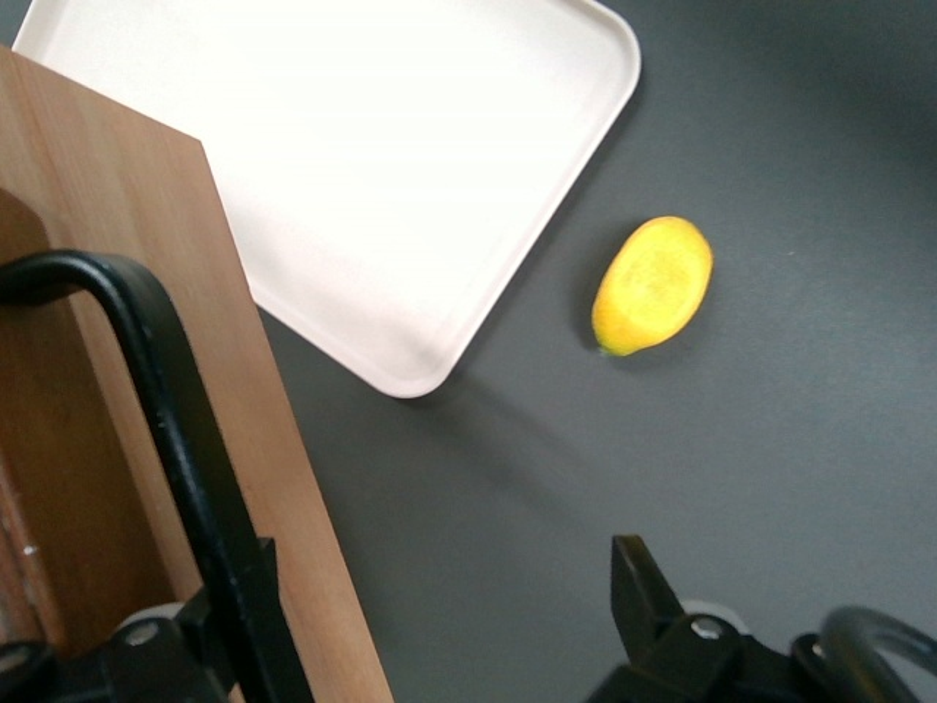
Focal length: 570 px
(1) How far off are the gripper fingertips from the yellow lemon?
Solution: approximately 21.2 cm
